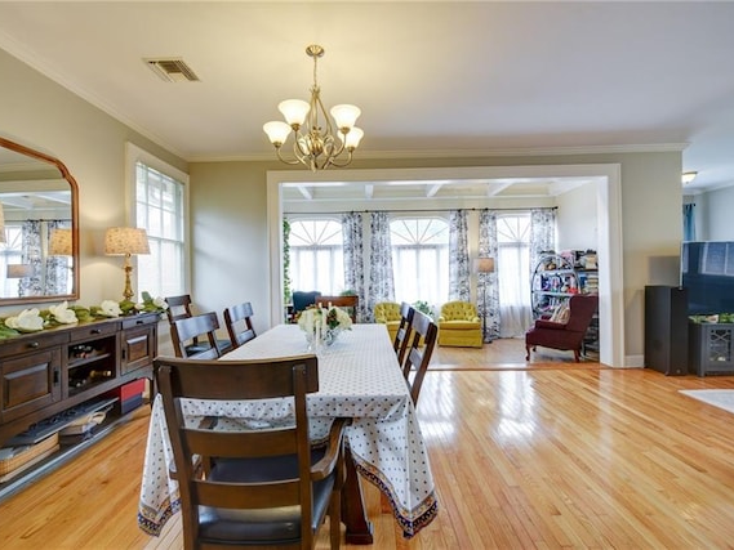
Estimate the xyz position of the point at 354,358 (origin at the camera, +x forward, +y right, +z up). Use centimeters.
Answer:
(188, -7, -43)

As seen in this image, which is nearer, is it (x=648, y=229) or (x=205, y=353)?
(x=205, y=353)

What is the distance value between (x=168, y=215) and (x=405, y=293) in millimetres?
4698

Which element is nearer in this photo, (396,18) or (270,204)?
(396,18)

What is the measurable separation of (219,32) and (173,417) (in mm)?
2201

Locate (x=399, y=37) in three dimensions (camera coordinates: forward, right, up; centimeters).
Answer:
(226, 19, 145)

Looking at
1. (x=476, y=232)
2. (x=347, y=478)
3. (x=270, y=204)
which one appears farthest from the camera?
(x=476, y=232)

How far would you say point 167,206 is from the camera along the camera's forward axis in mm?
4042

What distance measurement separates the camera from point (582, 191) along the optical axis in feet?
21.6

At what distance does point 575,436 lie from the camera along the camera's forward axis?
8.77ft

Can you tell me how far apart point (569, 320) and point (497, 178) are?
7.35 ft

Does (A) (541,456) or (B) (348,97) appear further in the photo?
(B) (348,97)

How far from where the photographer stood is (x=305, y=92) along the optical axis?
9.44 ft

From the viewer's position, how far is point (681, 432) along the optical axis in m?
2.74

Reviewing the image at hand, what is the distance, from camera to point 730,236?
6625 millimetres

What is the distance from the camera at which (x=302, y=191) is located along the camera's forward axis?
22.2 ft

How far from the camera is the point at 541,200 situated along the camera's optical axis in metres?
7.51

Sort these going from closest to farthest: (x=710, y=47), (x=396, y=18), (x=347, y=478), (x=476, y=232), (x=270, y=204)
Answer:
(x=347, y=478) < (x=396, y=18) < (x=710, y=47) < (x=270, y=204) < (x=476, y=232)

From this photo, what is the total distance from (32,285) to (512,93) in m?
3.77

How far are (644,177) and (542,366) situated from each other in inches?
100

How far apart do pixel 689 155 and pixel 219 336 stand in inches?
254

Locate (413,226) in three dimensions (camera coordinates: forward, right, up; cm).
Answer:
(758, 93, 100)

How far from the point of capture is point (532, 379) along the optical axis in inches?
160
